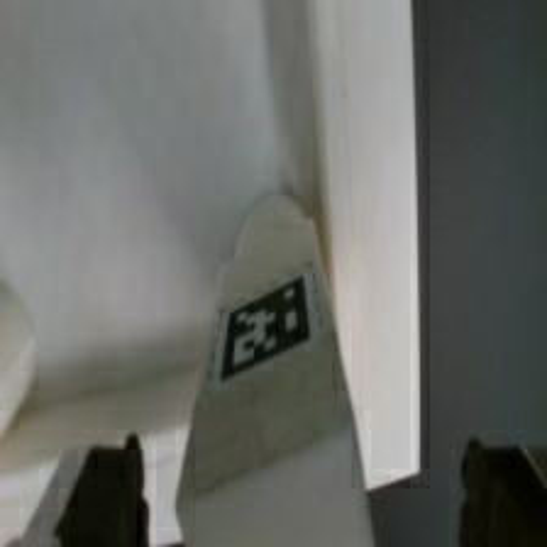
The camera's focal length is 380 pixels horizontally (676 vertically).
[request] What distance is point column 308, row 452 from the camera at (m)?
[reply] 0.065 m
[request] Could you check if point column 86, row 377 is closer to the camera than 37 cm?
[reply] yes
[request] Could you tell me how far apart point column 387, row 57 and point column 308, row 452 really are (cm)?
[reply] 7.9 cm
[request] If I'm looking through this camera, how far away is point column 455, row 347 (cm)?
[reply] 16.6 cm
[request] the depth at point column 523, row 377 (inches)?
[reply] 6.7 in
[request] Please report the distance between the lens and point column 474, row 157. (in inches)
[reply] 6.0 in
